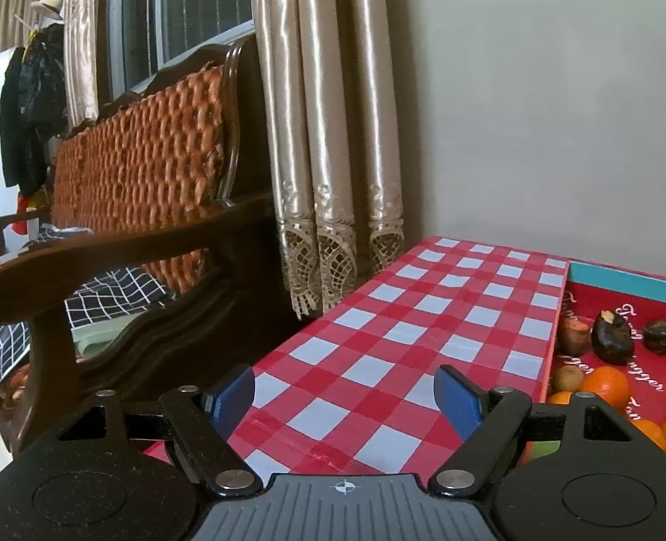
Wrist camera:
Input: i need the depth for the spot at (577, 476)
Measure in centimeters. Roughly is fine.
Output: 5 centimetres.
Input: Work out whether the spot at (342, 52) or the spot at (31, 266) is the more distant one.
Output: The spot at (342, 52).
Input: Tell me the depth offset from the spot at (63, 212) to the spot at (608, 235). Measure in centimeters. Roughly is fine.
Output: -93 centimetres.
